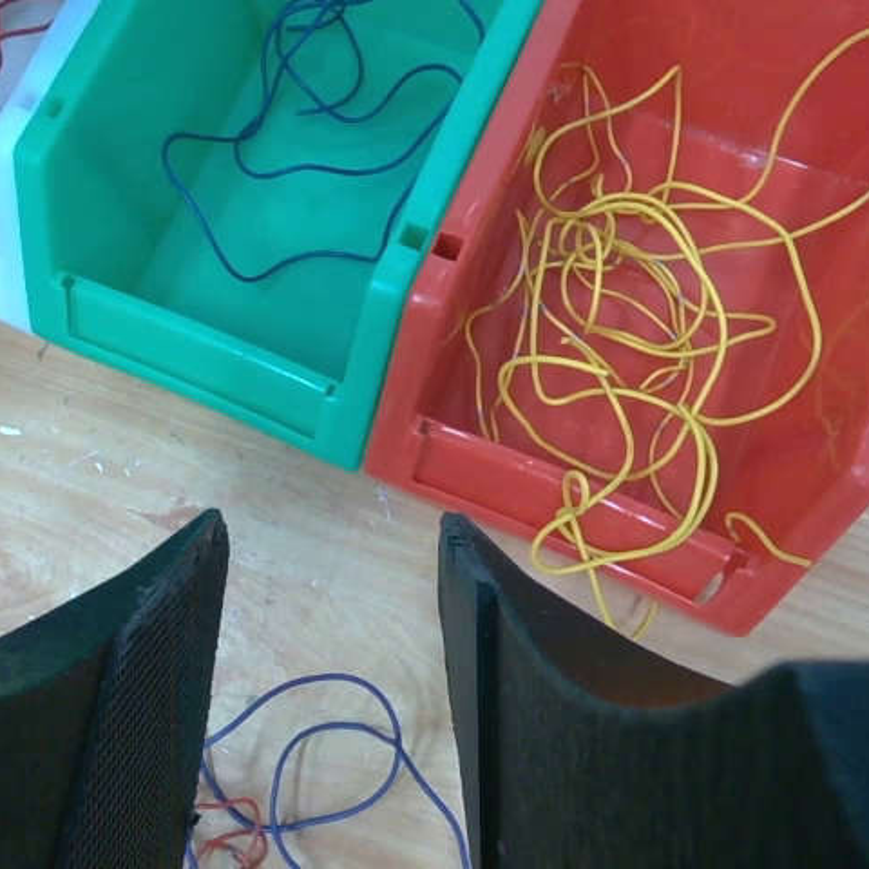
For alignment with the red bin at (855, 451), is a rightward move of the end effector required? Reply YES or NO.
YES.
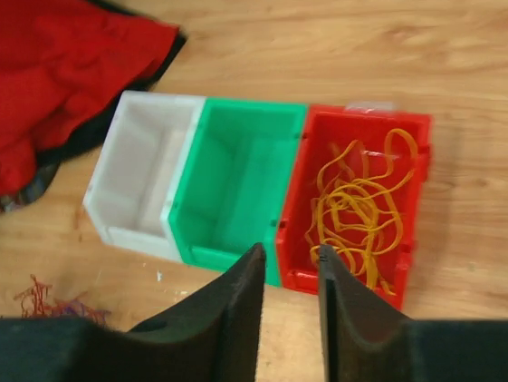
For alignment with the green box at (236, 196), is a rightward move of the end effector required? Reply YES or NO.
NO.
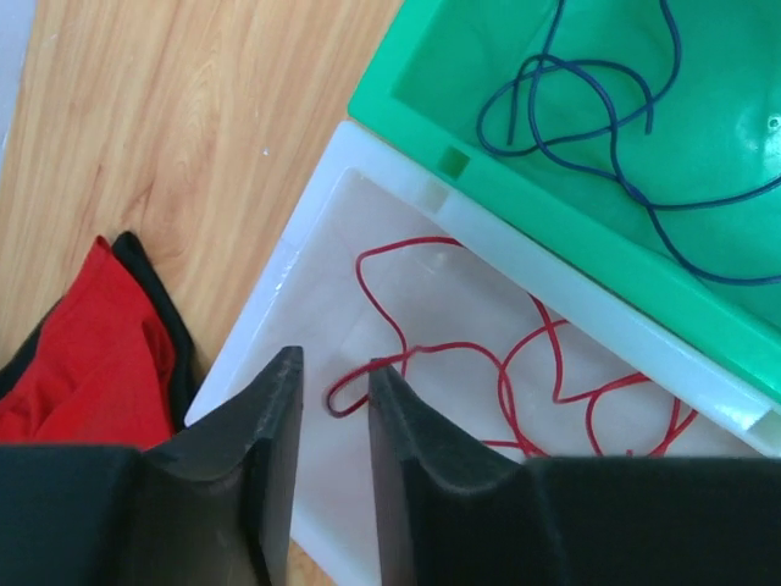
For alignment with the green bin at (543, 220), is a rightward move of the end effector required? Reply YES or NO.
YES.
